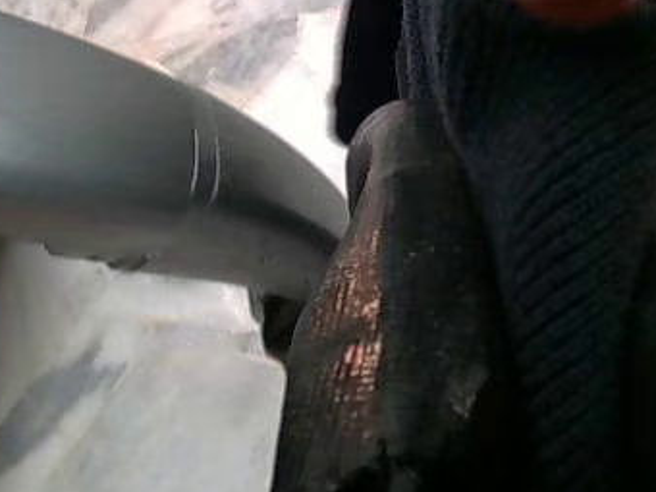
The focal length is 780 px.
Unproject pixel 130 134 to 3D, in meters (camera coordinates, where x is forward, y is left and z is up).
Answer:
(0.333, 0.082, 0.047)

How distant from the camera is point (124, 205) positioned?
0.341m

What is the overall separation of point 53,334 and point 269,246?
70.7cm

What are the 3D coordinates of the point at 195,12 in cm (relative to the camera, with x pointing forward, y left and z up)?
(121.3, 20.4, 36.5)

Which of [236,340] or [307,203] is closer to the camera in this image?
[307,203]

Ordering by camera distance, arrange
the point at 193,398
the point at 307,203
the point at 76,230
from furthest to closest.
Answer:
the point at 193,398, the point at 307,203, the point at 76,230

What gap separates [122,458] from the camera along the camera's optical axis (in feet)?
3.102

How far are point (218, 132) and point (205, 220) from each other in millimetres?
43

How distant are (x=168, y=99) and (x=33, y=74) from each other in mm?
62

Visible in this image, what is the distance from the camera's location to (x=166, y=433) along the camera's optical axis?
0.939 m

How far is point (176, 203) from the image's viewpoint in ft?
1.176

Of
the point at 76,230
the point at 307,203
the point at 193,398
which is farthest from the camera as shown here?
the point at 193,398

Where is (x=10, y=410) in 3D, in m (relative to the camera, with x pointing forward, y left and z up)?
(1.018, 0.382, -0.197)

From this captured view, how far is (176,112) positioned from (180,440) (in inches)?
25.43

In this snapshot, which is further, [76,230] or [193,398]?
[193,398]

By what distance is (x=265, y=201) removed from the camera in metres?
0.402

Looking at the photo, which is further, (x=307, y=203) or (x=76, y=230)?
(x=307, y=203)

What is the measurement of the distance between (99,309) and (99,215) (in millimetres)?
729

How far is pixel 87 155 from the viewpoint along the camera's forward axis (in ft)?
1.051

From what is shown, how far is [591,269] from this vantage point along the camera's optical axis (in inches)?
2.39

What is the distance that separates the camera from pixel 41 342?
3.421 feet

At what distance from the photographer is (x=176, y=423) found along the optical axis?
3.083ft

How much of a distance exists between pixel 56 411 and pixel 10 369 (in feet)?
0.317
